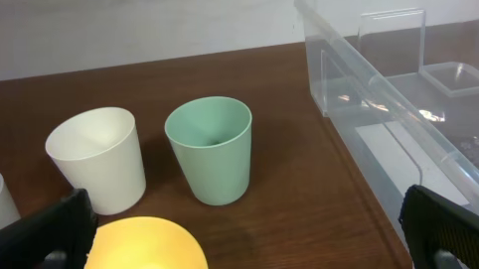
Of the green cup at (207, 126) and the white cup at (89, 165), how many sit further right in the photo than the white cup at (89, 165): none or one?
One.

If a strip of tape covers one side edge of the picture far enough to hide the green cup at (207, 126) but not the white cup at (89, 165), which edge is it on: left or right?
Right.

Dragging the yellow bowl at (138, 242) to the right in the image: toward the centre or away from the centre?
Toward the centre.

